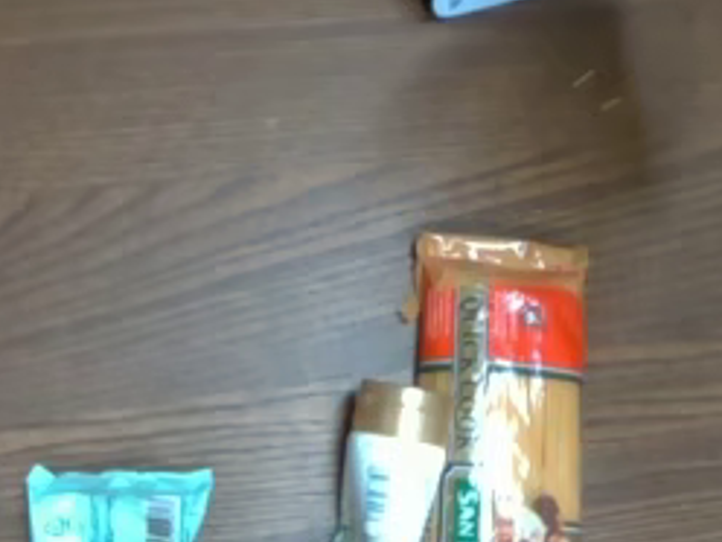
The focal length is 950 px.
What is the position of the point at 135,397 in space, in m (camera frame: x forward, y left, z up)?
(0.492, 0.114, -0.064)

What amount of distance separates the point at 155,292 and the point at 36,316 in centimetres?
6.1

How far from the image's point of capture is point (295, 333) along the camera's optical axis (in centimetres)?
51.1

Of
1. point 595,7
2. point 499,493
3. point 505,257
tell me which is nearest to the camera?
point 499,493

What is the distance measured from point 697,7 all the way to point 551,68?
0.379 feet

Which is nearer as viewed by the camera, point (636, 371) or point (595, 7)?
point (636, 371)

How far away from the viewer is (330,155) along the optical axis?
54.1cm

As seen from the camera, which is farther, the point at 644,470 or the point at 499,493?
the point at 644,470

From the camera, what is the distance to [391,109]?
55.3cm

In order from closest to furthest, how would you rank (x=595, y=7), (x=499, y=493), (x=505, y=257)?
1. (x=499, y=493)
2. (x=505, y=257)
3. (x=595, y=7)

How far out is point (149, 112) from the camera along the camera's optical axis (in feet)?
1.75

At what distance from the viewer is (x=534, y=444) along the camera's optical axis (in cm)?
48.2

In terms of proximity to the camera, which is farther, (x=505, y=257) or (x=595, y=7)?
(x=595, y=7)

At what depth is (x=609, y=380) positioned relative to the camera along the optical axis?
0.53 metres

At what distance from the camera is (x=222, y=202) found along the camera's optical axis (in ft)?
1.72

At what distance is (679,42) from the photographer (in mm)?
592

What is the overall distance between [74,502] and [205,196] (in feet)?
0.57

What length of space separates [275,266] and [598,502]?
0.21 meters

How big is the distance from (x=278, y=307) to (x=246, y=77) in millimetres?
137

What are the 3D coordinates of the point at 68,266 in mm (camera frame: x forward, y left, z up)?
(505, 153, 3)

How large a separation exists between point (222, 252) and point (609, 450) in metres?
0.24

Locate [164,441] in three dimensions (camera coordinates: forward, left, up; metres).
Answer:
(0.489, 0.099, -0.086)

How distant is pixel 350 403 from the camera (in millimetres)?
505
